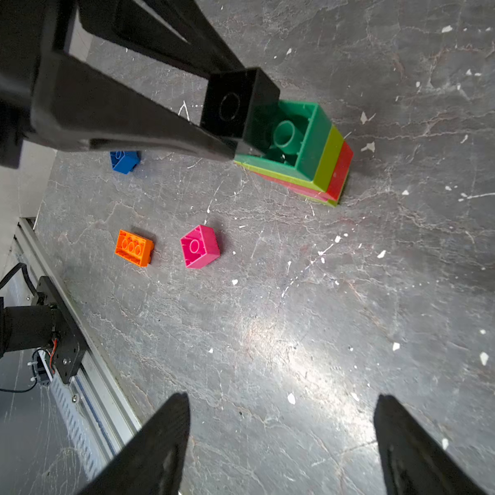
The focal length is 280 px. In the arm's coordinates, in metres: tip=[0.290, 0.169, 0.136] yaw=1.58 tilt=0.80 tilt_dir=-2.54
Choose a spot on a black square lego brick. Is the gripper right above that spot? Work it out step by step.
Black square lego brick: pixel (236, 104)
Where the gripper would land: (375, 350)
Error right in the picture ~ -0.034 m
Error up in the picture ~ 0.121 m
Picture right, in the arm's axes = (cos(yaw), sin(yaw)) = (cos(1.58), sin(1.58)) = (-0.009, 1.000)
Picture up, in the arm's axes = (-sin(yaw), cos(yaw)) = (-1.000, -0.009)
Move = error right * picture right + error up * picture up = -0.034 * (-0.009, 1.000) + 0.121 * (-1.000, -0.009) = (-0.121, -0.035) m
New position = tip + move = (0.290, 0.169) + (-0.121, -0.035) = (0.169, 0.134) m
Distance to move = sqrt((-0.121)**2 + (-0.035)**2) = 0.126 m
Lined up (within 0.02 m)? 0.126 >= 0.02, so no
